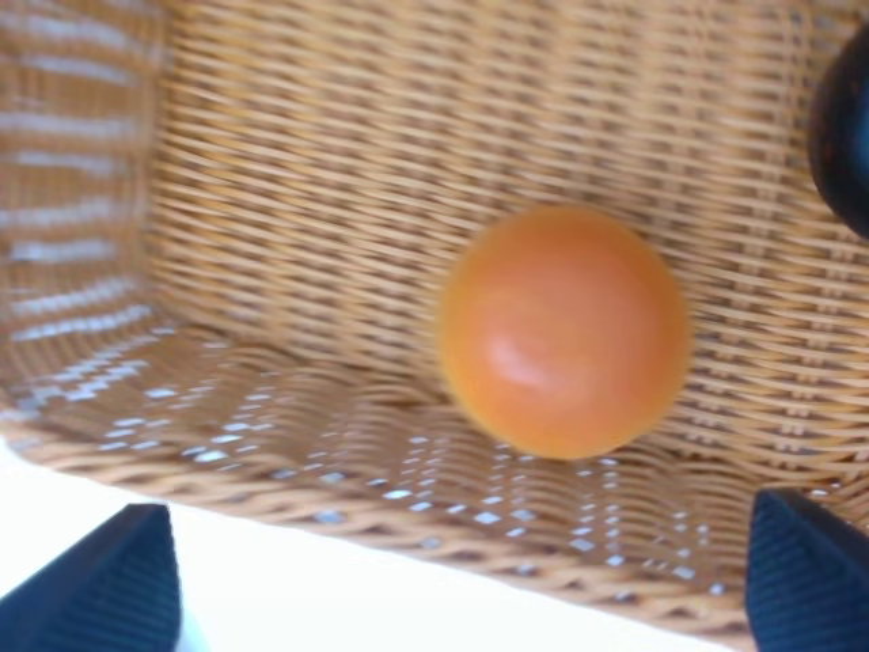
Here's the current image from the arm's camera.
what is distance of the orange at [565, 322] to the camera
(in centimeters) ~21.5 centimeters
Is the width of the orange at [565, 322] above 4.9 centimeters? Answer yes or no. yes
